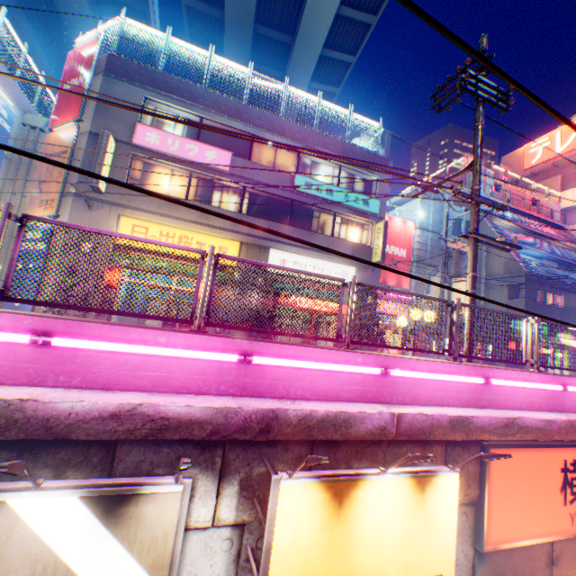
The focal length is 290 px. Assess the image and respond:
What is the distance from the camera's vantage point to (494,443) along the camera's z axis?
4934 millimetres

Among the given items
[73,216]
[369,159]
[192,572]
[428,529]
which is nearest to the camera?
[192,572]

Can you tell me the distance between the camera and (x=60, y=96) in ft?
47.5

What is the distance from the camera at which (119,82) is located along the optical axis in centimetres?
1365

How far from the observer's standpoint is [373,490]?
11.5 feet

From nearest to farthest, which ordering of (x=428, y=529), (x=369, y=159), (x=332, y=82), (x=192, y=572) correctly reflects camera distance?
(x=192, y=572)
(x=428, y=529)
(x=369, y=159)
(x=332, y=82)

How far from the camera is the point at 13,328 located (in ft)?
10.7

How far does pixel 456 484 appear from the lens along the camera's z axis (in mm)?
3934

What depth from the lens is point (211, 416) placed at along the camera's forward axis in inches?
133

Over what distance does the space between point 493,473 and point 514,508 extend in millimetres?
795

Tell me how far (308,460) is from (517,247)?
812 centimetres

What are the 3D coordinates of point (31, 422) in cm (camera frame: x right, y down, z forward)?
(-252, 132, 283)

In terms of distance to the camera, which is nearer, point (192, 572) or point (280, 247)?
point (192, 572)

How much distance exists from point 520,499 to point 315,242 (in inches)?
522

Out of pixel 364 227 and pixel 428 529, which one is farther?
pixel 364 227

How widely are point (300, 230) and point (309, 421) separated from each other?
1335 centimetres

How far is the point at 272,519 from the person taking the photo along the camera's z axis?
3.09 metres

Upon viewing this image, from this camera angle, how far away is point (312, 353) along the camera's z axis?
4.45m

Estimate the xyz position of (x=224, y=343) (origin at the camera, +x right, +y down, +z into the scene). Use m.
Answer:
(-0.89, 0.77, 4.02)

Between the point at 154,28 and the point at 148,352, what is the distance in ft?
115

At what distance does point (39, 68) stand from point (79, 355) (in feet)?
140

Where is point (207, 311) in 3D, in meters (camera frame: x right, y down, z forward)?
(-1.25, 0.37, 4.46)

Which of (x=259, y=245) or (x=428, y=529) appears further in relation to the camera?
(x=259, y=245)
